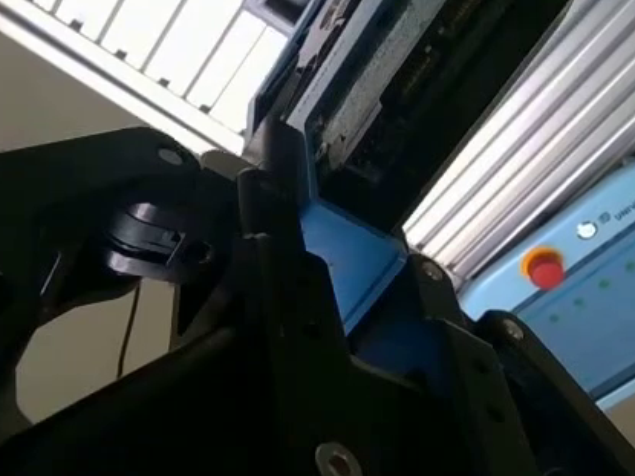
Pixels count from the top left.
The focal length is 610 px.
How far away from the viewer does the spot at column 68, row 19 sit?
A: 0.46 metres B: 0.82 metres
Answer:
A
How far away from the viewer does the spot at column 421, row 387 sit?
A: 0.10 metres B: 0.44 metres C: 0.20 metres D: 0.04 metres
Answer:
A
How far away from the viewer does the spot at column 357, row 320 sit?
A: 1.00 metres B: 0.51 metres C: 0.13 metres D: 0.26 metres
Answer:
C
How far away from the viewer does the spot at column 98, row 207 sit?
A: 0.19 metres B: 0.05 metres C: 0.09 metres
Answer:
C
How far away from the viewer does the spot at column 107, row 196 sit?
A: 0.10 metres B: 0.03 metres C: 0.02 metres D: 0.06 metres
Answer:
A
